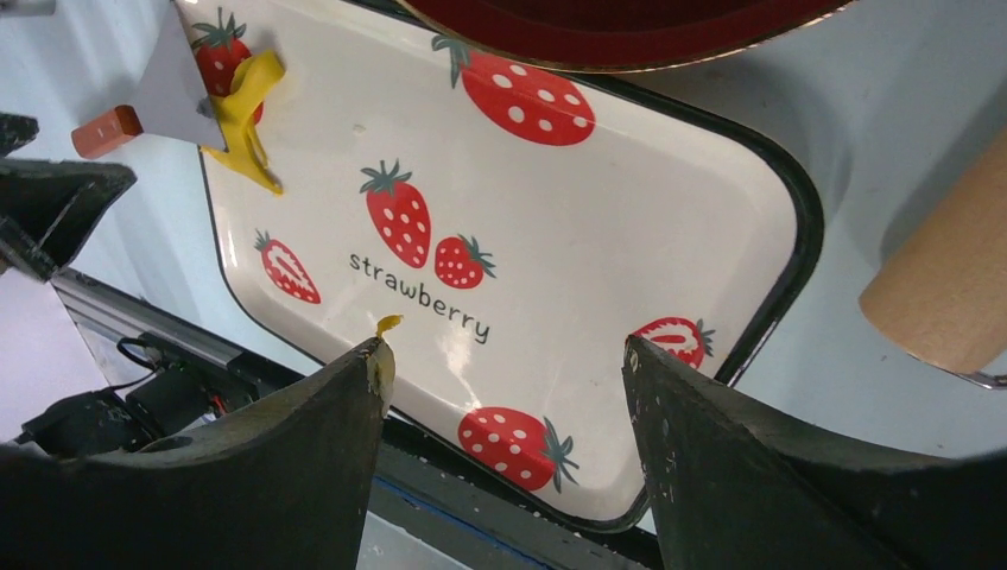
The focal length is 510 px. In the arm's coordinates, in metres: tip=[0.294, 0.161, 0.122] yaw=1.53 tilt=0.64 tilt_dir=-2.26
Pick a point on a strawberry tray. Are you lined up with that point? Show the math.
Strawberry tray: at (665, 238)
Where the gripper would land if lowered vertically: (626, 224)
Error right in the picture ~ 0.017 m
Error up in the picture ~ -0.002 m
Picture right, in the arm's axes = (cos(yaw), sin(yaw)) = (cos(1.53), sin(1.53)) = (0.041, 0.999)
Picture up, in the arm's axes = (-sin(yaw), cos(yaw)) = (-0.999, 0.041)
Move = error right * picture right + error up * picture up = 0.017 * (0.041, 0.999) + (-0.002) * (-0.999, 0.041) = (0.003, 0.017) m
Target = tip + move = (0.294, 0.161) + (0.003, 0.017) = (0.297, 0.178) m
Length of the move = sqrt(0.003**2 + 0.017**2) = 0.017 m
Lined up (within 0.02 m)? 0.017 < 0.02, so yes
